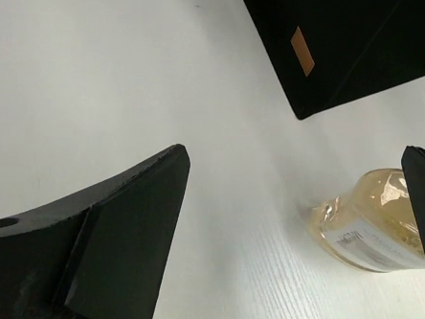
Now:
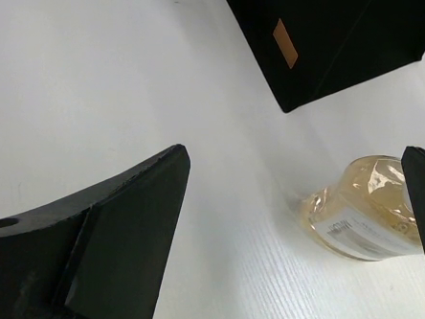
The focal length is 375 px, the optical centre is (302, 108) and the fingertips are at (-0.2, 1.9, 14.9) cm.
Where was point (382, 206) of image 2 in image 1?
[394, 219]
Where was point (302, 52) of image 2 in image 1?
[319, 60]
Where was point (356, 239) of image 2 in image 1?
[366, 250]
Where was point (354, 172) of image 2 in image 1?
[367, 184]
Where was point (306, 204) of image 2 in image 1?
[317, 212]
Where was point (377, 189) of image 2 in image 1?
[389, 201]
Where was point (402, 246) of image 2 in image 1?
[411, 259]
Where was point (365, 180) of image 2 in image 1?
[378, 192]
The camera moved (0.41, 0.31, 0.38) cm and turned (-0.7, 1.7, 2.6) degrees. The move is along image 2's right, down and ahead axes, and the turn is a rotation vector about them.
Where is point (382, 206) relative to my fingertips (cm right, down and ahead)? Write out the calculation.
Same point in image 1: (394, 219)
Lens distortion: small
Corrected for the turn = (394, 219) rotated by (0.7, -1.7, -2.6) degrees = (387, 209)
Shift in x = 387 - 382 = 5 px, too small to triangulate
Depth by eye: about 24.5 cm
Right of the camera = (x - centre x) * depth / focal length = (382 - 302) * 24.5 / 375 = 5.2 cm
Down from the camera = (y - centre y) * depth / focal length = (206 - 108) * 24.5 / 375 = 6.4 cm
From the fingertips = (right, down, depth) - fingertips = (5.2, 6.4, 24.5) - (-0.2, 1.9, 14.9) = (5.4, 4.5, 9.6) cm
Between the fingers? no
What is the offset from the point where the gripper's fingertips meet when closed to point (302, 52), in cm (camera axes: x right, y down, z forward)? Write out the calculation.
Same point in image 1: (319, 60)
Lens distortion: small
Corrected for the turn = (319, 60) rotated by (0.7, -1.7, -2.6) degrees = (306, 55)
Shift in x = 306 - 302 = 4 px, too small to triangulate
Depth by eye: about 38.1 cm
Right of the camera = (x - centre x) * depth / focal length = (302 - 302) * 38.1 / 375 = 0.0 cm
Down from the camera = (y - centre y) * depth / focal length = (52 - 108) * 38.1 / 375 = -5.7 cm
From the fingertips = (right, down, depth) - fingertips = (0.0, -5.7, 38.1) - (-0.2, 1.9, 14.9) = (0.2, -7.6, 23.2) cm
Between the fingers? no
